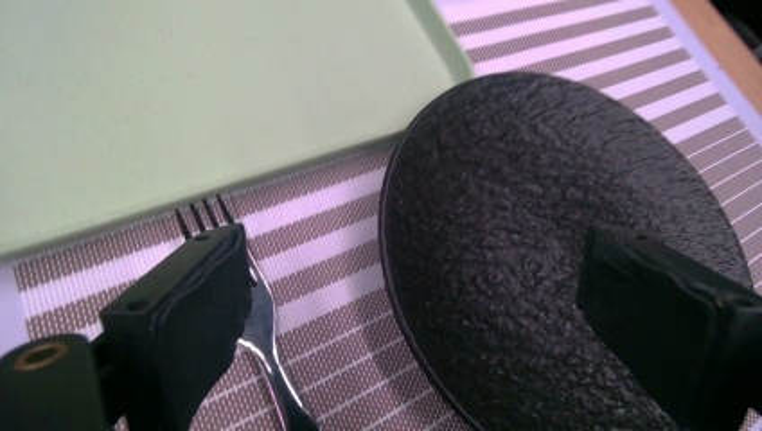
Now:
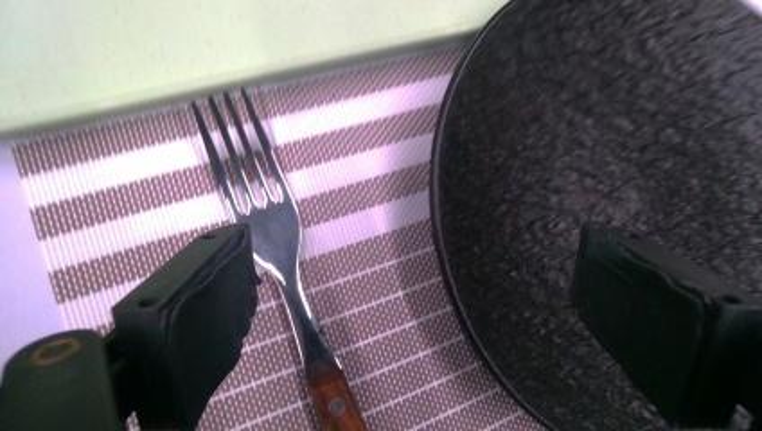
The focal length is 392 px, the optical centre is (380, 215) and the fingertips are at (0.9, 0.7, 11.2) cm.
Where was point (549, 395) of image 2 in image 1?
[515, 430]
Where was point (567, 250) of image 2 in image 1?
[509, 297]
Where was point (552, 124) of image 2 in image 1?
[476, 195]
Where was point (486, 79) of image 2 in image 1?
[415, 166]
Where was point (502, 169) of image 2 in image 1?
[441, 235]
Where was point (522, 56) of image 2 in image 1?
[441, 146]
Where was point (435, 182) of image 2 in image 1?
[384, 251]
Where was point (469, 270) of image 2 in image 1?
[425, 322]
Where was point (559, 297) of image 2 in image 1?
[511, 338]
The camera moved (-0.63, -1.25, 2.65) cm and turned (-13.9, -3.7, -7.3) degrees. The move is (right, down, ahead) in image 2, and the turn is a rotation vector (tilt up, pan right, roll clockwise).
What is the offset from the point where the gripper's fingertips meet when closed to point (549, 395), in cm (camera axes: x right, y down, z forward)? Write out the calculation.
Match in image 1: (515, 430)
Lens distortion: small
Corrected for the turn = (515, 430) rotated by (13.9, 3.7, 7.3) degrees = (508, 337)
Parallax in y = 337 - 395 = -58 px
Pixels from centre = 337 - 215 = 122 px
Depth = (focal length × move down - pixels from centre × move ahead) / parallax = (392 × (-1.25) - 122 × 2.65) / (-58) = (-490 - 323.3) / (-58) = -813.3 / (-58) = 14.0 cm
Right of the camera = (x - centre x) × depth / focal length = (549 - 380) × 14.0 / 392 = 6.0 cm
Down from the camera = (y - centre y) × depth / focal length = (395 - 215) × 14.0 / 392 = 6.4 cm
From the fingertips = (right, down, depth) - fingertips = (6.0, 6.4, 14.0) - (0.9, 0.7, 11.2) = (5.1, 5.7, 2.8) cm
If I closed now, would that point be between the fingertips? no
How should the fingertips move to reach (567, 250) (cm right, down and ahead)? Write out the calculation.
Match in image 1: (509, 297)
Lens distortion: small
Corrected for the turn = (509, 297) rotated by (13.9, 3.7, 7.3) degrees = (528, 219)
Parallax in x = 528 - 567 = -39 px
Pixels from centre = 528 - 380 = 148 px
Depth = (focal length × move right - pixels from centre × move ahead) / parallax = (392 × (-0.63) - 148 × 2.65) / (-39) = (-246.96 - 392.2) / (-39) = -639.16 / (-39) = 16.4 cm
Right of the camera = (x - centre x) × depth / focal length = (567 - 380) × 16.4 / 392 = 7.8 cm
Down from the camera = (y - centre y) × depth / focal length = (250 - 215) × 16.4 / 392 = 1.5 cm
From the fingertips = (right, down, depth) - fingertips = (7.8, 1.5, 16.4) - (0.9, 0.7, 11.2) = (6.9, 0.8, 5.2) cm
If I closed now, would that point be between the fingertips? no
